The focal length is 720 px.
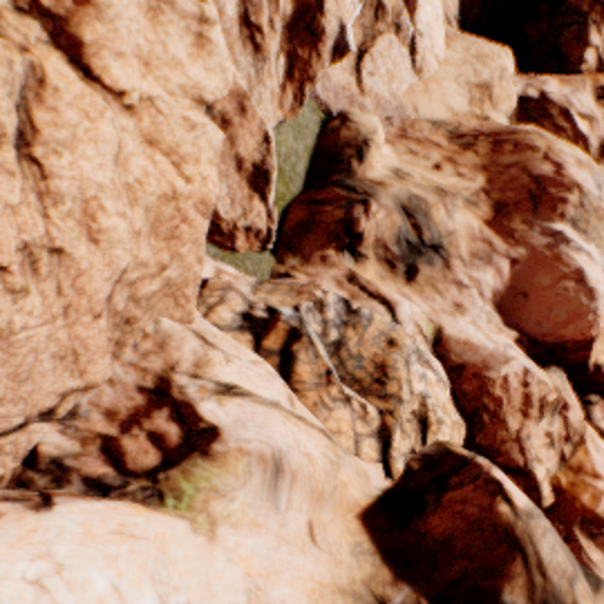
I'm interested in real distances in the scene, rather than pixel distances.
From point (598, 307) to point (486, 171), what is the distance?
14.0ft

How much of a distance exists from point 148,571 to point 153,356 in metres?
3.11

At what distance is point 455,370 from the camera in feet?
39.9

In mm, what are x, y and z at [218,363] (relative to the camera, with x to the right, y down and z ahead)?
(-984, 807, 9034)

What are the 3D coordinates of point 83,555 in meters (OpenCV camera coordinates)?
(-1.73, 2.08, 5.86)

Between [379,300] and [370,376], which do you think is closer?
[370,376]

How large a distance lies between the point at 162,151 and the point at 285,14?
17.5 feet

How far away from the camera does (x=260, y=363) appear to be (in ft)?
32.4

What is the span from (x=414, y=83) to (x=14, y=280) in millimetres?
13013

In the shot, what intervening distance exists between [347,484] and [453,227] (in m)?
6.75

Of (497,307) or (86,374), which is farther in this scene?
(497,307)

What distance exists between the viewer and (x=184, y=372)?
864 centimetres

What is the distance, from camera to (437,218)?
46.4 feet

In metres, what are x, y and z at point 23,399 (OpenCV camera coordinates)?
(-2.78, 1.05, 7.69)

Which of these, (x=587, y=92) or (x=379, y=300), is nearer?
(x=379, y=300)

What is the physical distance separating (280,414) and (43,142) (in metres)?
3.85

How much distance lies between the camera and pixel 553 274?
44.5 feet

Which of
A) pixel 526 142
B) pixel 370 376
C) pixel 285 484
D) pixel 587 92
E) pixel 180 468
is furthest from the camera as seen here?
pixel 587 92

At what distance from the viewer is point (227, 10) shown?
1223 cm

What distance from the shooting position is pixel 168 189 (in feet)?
29.4

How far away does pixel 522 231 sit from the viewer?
566 inches

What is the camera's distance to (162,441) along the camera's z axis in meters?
7.81

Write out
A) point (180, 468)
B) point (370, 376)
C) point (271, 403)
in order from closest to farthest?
point (180, 468) < point (271, 403) < point (370, 376)
